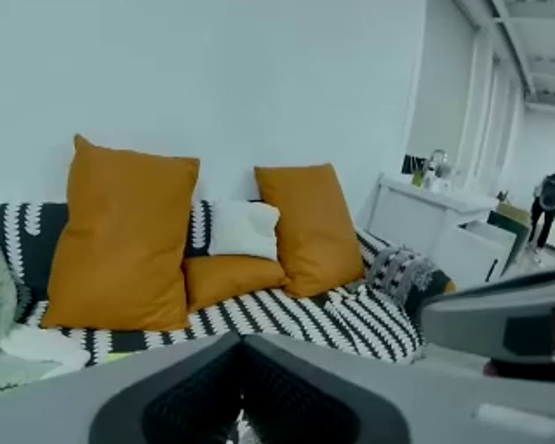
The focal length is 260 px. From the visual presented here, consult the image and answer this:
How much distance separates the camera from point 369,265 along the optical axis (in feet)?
3.607

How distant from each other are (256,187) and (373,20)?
3.521ft

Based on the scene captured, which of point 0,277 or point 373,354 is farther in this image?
point 373,354

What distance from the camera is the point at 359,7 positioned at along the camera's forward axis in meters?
1.053

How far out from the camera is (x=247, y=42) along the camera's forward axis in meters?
0.832

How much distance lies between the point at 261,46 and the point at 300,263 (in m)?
0.820

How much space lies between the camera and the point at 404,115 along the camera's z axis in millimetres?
1499

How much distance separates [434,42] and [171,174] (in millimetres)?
2335

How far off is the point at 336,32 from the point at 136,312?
1.339 meters

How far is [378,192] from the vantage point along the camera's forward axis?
155.8cm

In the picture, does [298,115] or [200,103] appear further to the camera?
[298,115]

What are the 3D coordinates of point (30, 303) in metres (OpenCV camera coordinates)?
(-0.742, 0.268, 0.585)

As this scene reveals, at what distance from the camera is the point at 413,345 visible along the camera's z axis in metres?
0.831

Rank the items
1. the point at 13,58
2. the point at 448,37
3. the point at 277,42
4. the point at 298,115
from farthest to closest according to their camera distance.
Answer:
the point at 448,37, the point at 298,115, the point at 277,42, the point at 13,58

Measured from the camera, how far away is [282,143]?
41.85 inches

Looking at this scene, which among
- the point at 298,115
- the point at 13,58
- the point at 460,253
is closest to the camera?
the point at 13,58

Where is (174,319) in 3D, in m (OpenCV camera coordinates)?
(-0.276, 0.273, 0.669)

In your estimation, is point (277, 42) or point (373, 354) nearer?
point (373, 354)

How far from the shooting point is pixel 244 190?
1031 mm

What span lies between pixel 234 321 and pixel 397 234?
3.661ft

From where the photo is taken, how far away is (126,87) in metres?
0.663

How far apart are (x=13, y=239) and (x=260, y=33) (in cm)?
108.2

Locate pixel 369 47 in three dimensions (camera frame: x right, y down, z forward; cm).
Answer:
(49.3, -87.4, 117.1)
